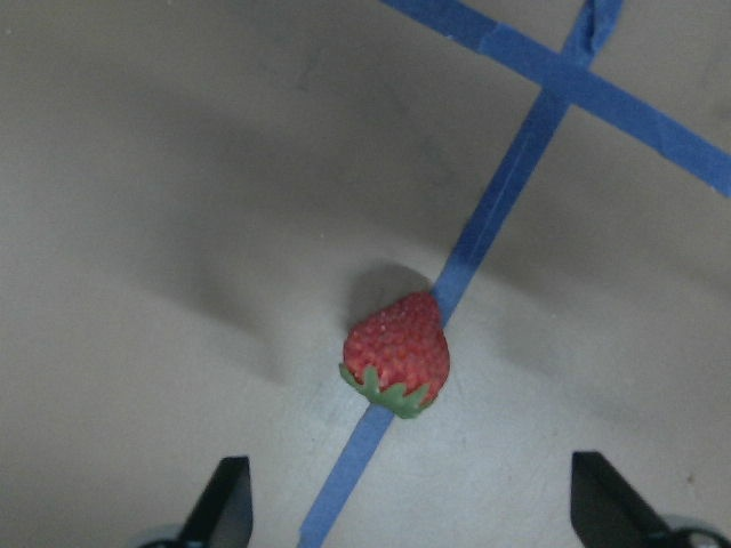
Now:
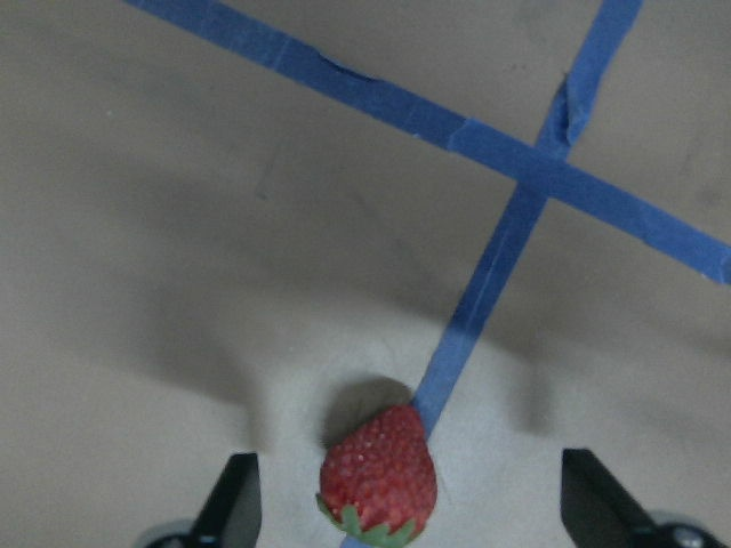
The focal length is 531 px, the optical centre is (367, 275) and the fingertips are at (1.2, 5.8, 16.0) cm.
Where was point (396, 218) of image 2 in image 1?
[426, 116]
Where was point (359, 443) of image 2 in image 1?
[381, 318]
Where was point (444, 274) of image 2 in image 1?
[467, 173]
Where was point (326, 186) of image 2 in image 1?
[363, 81]
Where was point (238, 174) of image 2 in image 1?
[282, 66]
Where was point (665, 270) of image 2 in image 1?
[677, 182]
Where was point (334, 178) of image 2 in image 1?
[371, 74]
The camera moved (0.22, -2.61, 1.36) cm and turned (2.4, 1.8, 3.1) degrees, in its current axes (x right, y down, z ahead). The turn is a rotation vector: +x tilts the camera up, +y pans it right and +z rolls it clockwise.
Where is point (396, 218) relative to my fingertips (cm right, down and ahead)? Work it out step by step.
Match in image 1: (426, 116)
Lens distortion: small
With the camera's turn undone = (426, 116) rotated by (-2.4, -1.8, -3.1) degrees = (401, 138)
Shift in y = 138 − 218 = -80 px
Pixels from centre = 138 − 275 = -137 px
Depth = (focal length × move down − pixels from centre × move ahead) / shift = (531 × (-2.61) − (-137) × 1.36) / (-80) = (-1385.91 − (-186.32)) / (-80) = -1199.59 / (-80) = 15.0 cm
Right of the camera = (x − centre x) × depth / focal length = (396 − 367) × 15.0 / 531 = 0.8 cm
Down from the camera = (y − centre y) × depth / focal length = (218 − 275) × 15.0 / 531 = -1.6 cm
Offset = (right, down, depth) − fingertips = (0.8, -1.6, 15.0) − (1.2, 5.8, 16.0) = (-0.4, -7.4, -1.0) cm
Between the fingers? no
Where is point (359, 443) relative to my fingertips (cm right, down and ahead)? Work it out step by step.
Match in image 1: (381, 318)
Lens distortion: small
With the camera's turn undone = (381, 318) rotated by (-2.4, -1.8, -3.1) degrees = (367, 340)
Shift in y = 340 − 443 = -103 px
Pixels from centre = 340 − 275 = 65 px
Depth = (focal length × move down − pixels from centre × move ahead) / shift = (531 × (-2.61) − 65 × 1.36) / (-103) = (-1385.91 − 88.4) / (-103) = -1474.31 / (-103) = 14.3 cm
Right of the camera = (x − centre x) × depth / focal length = (359 − 367) × 14.3 / 531 = -0.2 cm
Down from the camera = (y − centre y) × depth / focal length = (443 − 275) × 14.3 / 531 = 4.5 cm
Offset = (right, down, depth) − fingertips = (-0.2, 4.5, 14.3) − (1.2, 5.8, 16.0) = (-1.4, -1.3, -1.7) cm
Between the fingers? maybe
